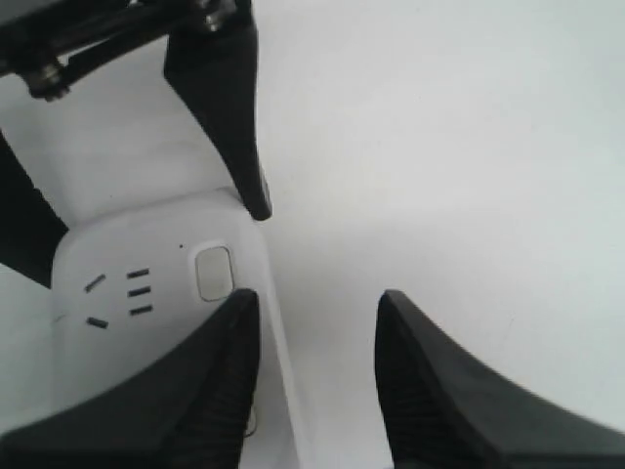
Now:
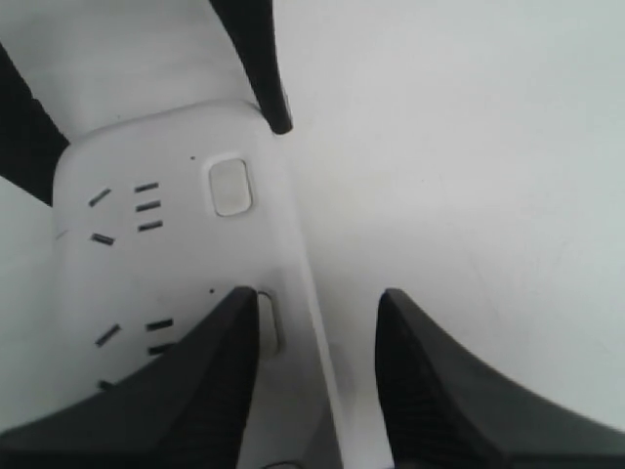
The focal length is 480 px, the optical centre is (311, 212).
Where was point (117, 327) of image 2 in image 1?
hidden
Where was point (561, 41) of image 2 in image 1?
[504, 155]
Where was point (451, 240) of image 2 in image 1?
hidden
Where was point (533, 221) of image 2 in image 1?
[483, 316]
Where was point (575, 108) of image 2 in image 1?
[517, 215]
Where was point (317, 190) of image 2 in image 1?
[297, 284]
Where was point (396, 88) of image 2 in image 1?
[365, 193]
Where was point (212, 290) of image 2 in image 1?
hidden
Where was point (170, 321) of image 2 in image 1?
hidden
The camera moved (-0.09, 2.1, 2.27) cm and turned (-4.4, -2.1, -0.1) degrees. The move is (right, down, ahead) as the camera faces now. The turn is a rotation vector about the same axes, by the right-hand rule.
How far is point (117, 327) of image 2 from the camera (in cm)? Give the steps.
Match in image 1: hidden, so can't triangulate
Depth by eye ≈ 12.9 cm
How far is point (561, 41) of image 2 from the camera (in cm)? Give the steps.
Match in image 1: (504, 155)
Lens distortion: small
Without the rotation = (504, 155) rotated by (4.4, 2.1, 0.1) degrees = (527, 116)
Disparity in y = 116 − 41 = 75 px
Pixels from centre = 116 − 212 = -96 px
Depth = (focal length × move down − pixels from centre × move ahead) / disparity = (480 × 2.1 − (-96) × 2.27) / 75 = (1008 − (-217.92)) / 75 = 1225.92 / 75 = 16.3 cm
